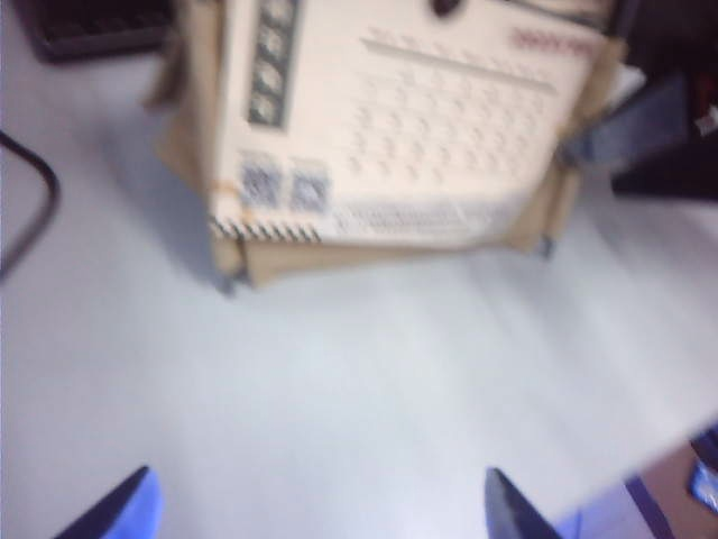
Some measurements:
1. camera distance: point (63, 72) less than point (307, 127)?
No
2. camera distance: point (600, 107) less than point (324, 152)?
No
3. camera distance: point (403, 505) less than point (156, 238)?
Yes
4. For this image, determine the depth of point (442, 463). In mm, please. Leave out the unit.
230
